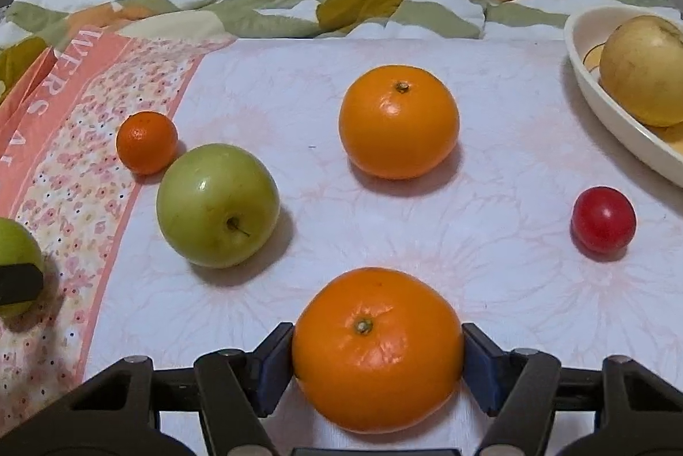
If you were aiming the camera, would you swing it right or left to put the bowl located at column 587, row 29 dead centre?
1) left
2) right
-> 2
Does the part of the bowl located at column 587, row 29 fall inside the right half of the frame?
1) no
2) yes
-> 2
